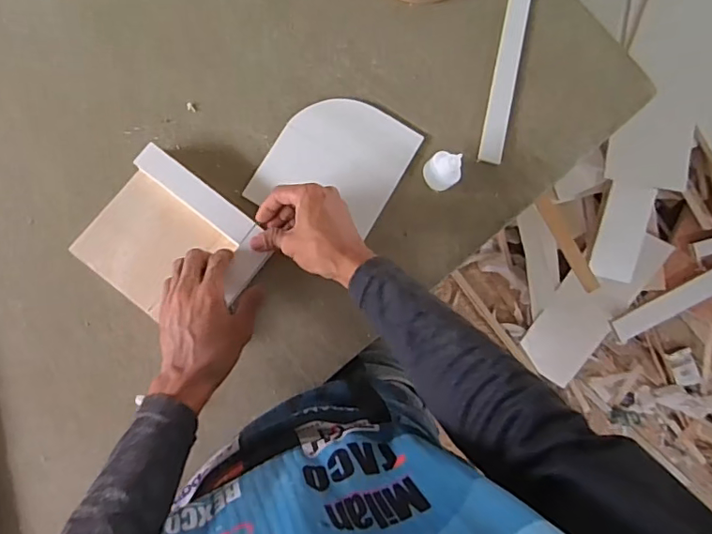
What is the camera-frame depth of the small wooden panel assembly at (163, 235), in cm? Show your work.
Edges: (112, 199), (238, 296)
Actual size across the line of sight ~ 17.6 cm
Apparent size = sqrt((238 - 112)**2 + (296 - 199)**2) = 159 px
Focal length ~ 530 px
Depth = focal length * actual size / apparent size = 530 * 17.6 / 159 = 58.7 cm
